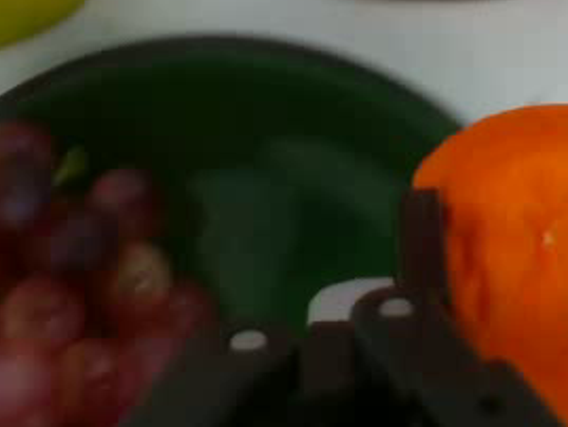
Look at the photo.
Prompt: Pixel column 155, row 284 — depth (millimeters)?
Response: around 360 mm

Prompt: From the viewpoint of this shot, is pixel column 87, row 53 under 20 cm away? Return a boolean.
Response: false

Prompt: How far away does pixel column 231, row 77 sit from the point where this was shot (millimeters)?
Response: around 354 mm

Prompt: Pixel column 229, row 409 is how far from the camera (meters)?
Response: around 0.130 m

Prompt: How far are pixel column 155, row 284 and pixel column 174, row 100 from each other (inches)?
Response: around 2.0 in

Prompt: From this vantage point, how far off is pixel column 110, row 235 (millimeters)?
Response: around 353 mm

